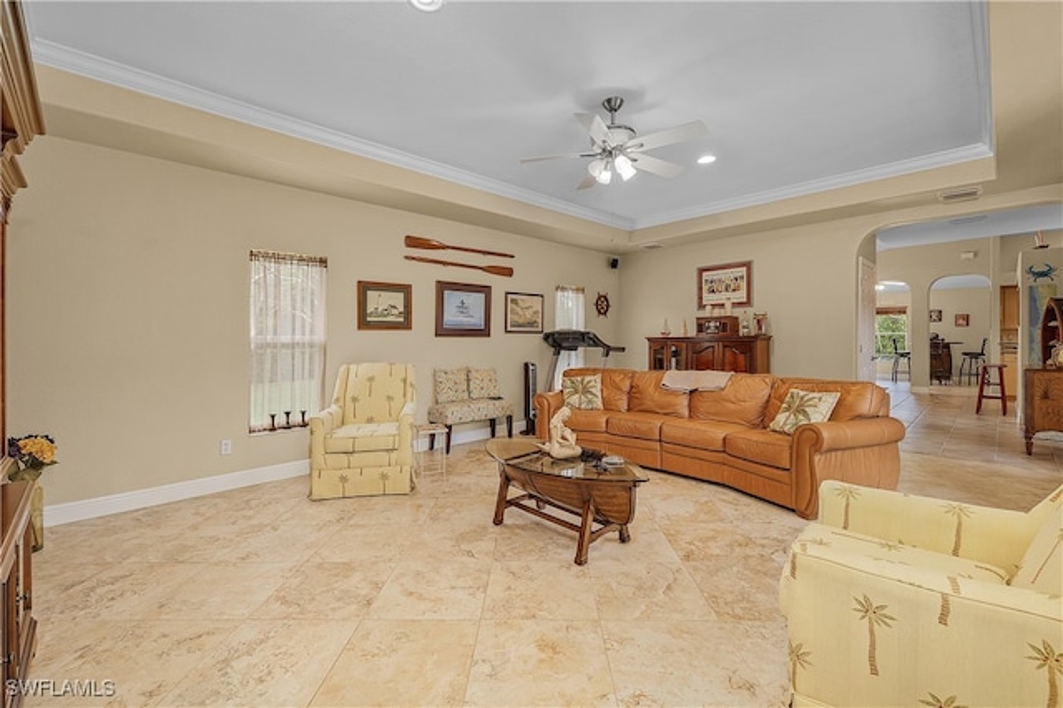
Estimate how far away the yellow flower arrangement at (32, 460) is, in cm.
273.2
